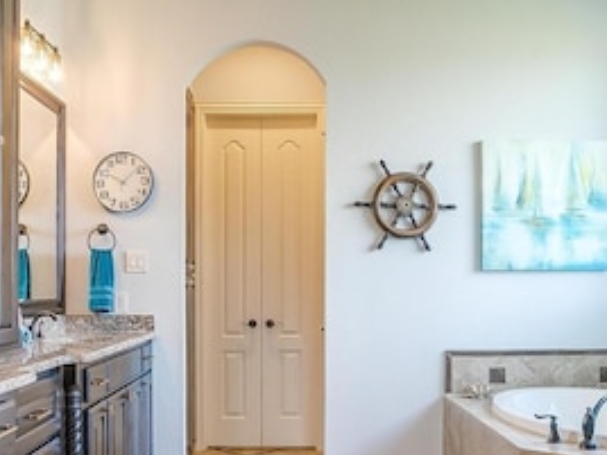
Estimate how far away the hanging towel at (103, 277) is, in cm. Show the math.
Opposite edges: (101, 249), (101, 313)
Physical size ≈ 35.4 cm
Size in pixels = 313 − 249 = 64 px
Focal length ≈ 640 px
Distance = focal length × physical size / size in pixels = 640 × 35.4 / 64 = 354.0 cm
